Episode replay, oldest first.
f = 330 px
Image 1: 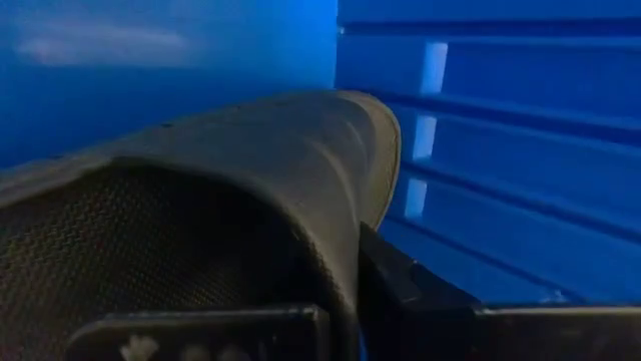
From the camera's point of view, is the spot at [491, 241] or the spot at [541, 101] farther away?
The spot at [491, 241] is deeper.
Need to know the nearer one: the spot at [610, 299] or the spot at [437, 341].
The spot at [437, 341] is in front.
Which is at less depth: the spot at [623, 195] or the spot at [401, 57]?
That would be the spot at [623, 195].
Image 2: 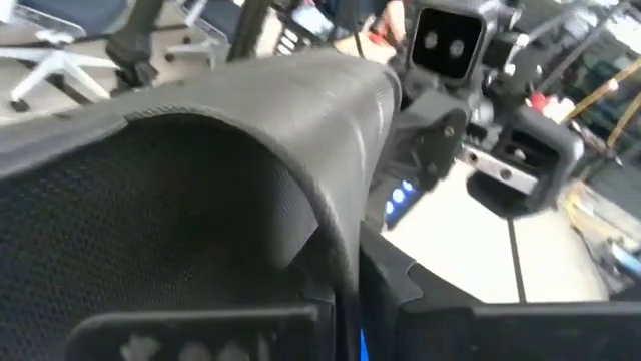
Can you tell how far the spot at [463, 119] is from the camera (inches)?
Approximately 7.0 inches.
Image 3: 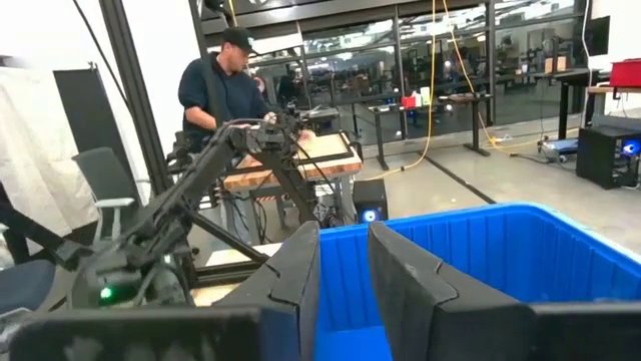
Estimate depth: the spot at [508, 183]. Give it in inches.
Looks like 129.2 inches.
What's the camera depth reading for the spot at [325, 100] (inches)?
The spot at [325, 100] sits about 194.7 inches away.
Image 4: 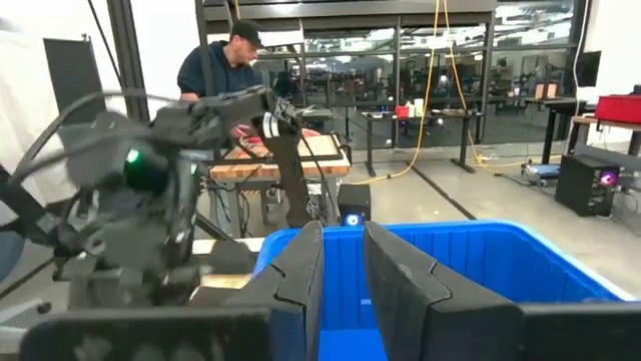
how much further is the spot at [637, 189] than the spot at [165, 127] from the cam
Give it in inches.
That's about 97.9 inches.
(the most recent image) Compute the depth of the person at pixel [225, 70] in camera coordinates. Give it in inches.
Looks like 71.4 inches.
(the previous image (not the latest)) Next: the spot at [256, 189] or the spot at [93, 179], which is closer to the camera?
The spot at [256, 189] is nearer the lens.
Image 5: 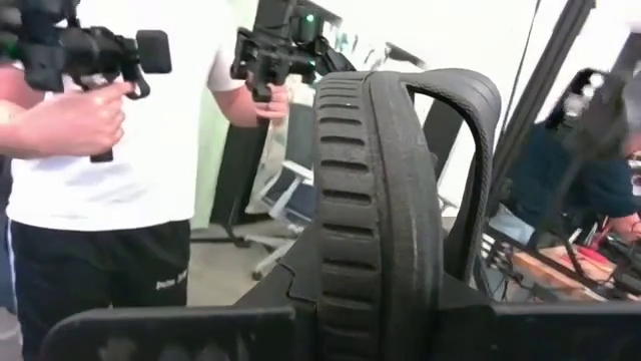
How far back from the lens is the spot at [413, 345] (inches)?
I'd say 2.3 inches.
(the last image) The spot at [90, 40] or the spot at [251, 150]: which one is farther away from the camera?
The farther one is the spot at [251, 150].
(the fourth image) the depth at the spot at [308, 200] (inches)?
Looks like 29.2 inches.
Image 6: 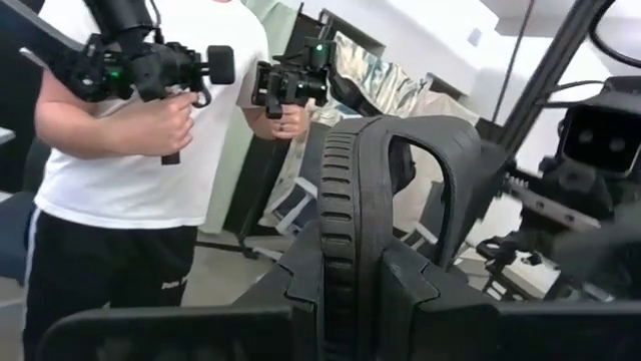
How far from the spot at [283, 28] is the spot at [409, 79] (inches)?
Roughly 49.1 inches in a straight line.
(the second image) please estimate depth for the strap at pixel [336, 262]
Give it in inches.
Somewhere near 2.9 inches.
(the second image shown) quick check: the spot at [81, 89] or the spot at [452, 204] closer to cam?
Pretty sure it's the spot at [81, 89].
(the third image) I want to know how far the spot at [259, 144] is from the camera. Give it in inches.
23.0 inches.
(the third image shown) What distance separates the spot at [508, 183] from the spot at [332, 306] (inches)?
The distance is about 129.9 inches.
